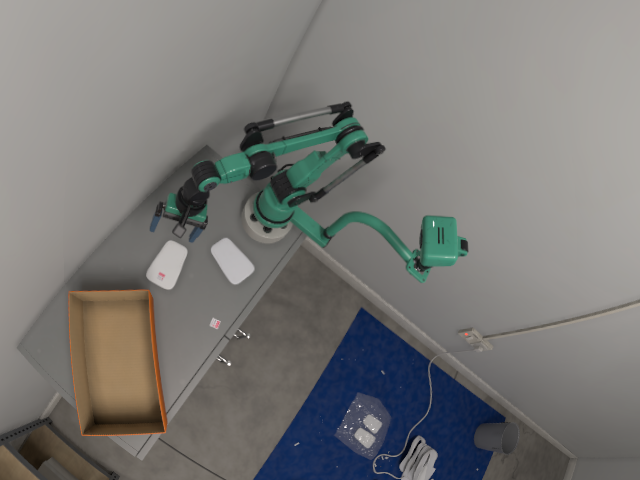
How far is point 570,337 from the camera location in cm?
119.7

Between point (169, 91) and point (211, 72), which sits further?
point (211, 72)

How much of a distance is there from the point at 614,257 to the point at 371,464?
63.52 inches

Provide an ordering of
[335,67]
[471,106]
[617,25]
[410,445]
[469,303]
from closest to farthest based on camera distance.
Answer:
1. [617,25]
2. [471,106]
3. [335,67]
4. [469,303]
5. [410,445]

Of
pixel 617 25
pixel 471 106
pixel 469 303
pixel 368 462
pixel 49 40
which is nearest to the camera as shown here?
pixel 49 40

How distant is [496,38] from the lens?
2.037 ft

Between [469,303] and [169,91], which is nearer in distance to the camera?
[169,91]

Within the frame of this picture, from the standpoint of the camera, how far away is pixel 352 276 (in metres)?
1.820

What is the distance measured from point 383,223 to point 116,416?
77.9 cm

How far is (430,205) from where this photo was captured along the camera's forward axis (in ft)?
3.807

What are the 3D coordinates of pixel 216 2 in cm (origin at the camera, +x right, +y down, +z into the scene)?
(-18.0, -41.3, 44.4)

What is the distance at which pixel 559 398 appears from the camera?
161.4 cm

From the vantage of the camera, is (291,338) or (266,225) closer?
(266,225)

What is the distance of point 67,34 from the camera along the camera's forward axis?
0.806 ft

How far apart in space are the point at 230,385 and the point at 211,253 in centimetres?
91.8

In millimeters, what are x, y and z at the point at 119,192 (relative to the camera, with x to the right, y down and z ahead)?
(-463, -110, 653)

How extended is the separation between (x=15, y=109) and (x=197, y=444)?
1.539 meters

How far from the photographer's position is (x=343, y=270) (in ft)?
5.964

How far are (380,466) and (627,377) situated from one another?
152.4 cm

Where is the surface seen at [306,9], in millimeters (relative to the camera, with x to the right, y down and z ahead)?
(-38, -642, 753)

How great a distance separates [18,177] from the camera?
31.9 cm

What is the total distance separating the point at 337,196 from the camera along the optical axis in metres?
1.407

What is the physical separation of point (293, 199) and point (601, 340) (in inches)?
60.41
